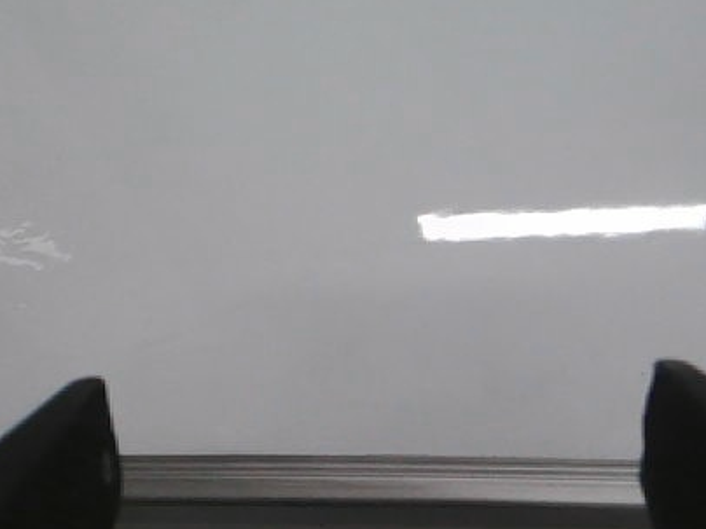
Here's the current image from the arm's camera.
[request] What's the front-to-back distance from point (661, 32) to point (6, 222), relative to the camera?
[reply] Roughly 52mm
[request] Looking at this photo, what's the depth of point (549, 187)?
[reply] Roughly 345mm
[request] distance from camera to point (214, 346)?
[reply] Roughly 371mm
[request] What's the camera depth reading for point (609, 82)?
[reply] Roughly 340mm
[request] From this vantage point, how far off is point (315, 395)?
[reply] Roughly 363mm
